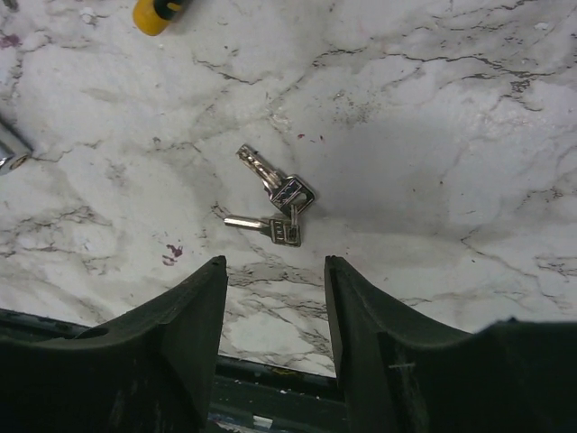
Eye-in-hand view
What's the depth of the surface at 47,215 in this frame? 221 mm
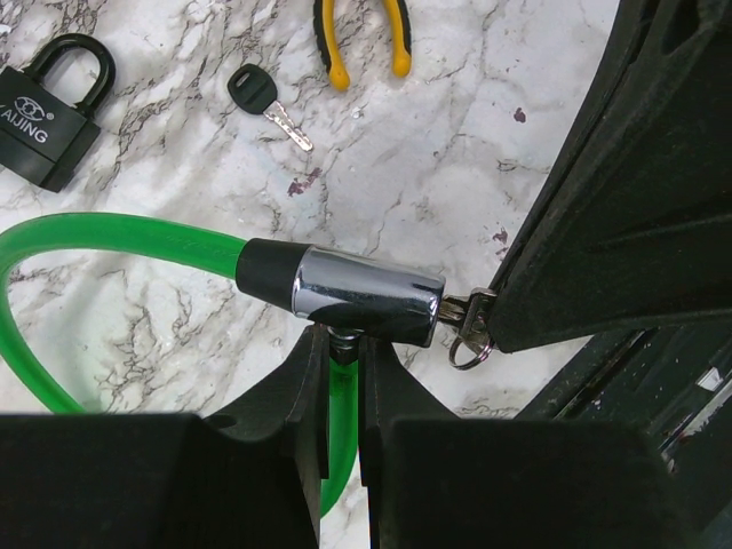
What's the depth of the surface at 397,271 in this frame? 124 mm
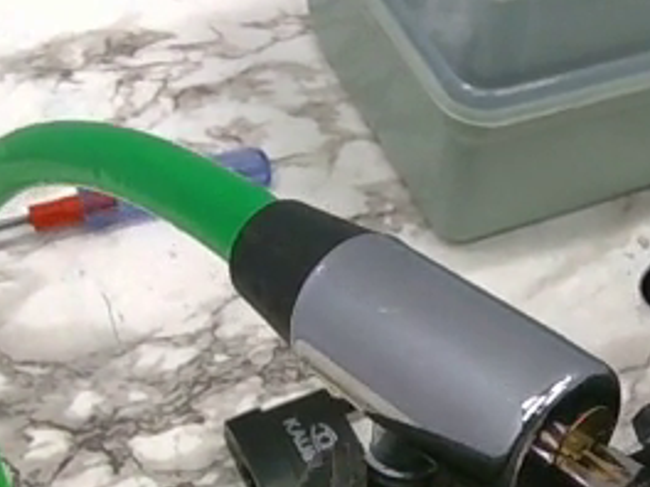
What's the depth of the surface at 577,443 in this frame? 112 mm
